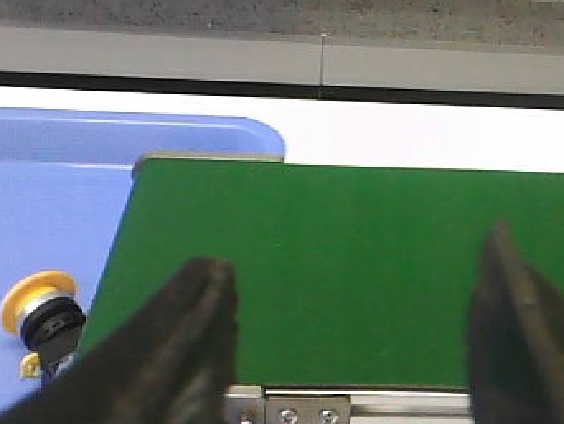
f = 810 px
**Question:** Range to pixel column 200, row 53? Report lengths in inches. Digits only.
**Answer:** 24.1

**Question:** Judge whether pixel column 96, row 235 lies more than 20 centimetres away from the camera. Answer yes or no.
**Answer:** yes

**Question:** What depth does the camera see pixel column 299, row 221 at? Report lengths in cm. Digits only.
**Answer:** 41.1

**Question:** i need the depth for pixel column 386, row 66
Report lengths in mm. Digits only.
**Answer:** 610

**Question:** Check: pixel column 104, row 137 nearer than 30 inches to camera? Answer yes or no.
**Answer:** yes

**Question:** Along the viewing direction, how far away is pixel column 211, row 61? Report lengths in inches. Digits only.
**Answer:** 24.3

